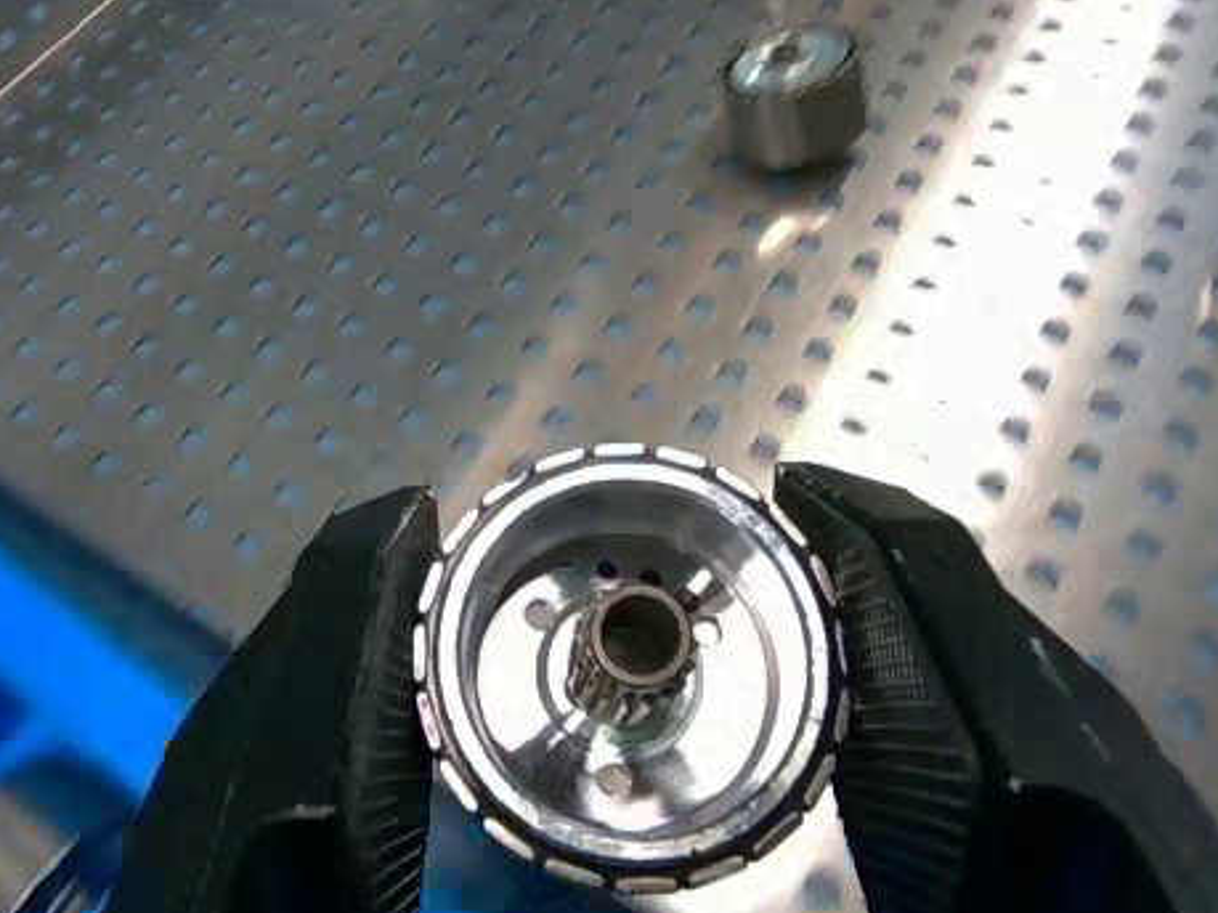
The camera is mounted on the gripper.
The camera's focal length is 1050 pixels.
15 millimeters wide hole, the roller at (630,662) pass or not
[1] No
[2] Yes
1
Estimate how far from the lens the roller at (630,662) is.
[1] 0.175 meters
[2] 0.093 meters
2
